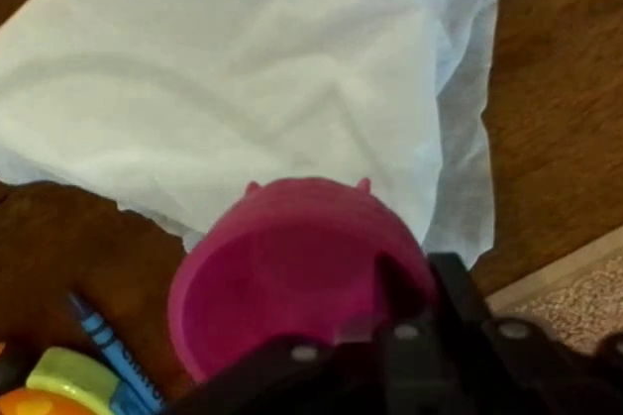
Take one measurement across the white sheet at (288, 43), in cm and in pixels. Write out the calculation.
Physical size ≈ 15.1 cm
Opposite edges: (1, 25), (491, 56)
Apparent size = √((491 - 1)² + (56 - 25)²) = 491 px
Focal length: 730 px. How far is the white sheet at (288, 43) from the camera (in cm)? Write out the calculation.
Depth = focal length × physical size / apparent size = 730 × 15.1 / 491 = 22.5 cm
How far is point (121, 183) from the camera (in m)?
0.222
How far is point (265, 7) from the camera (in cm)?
21.3
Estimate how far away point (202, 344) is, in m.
0.168
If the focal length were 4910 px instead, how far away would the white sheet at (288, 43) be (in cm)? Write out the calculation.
Depth = focal length × physical size / apparent size = 4910 × 15.1 / 491 = 151.0 cm
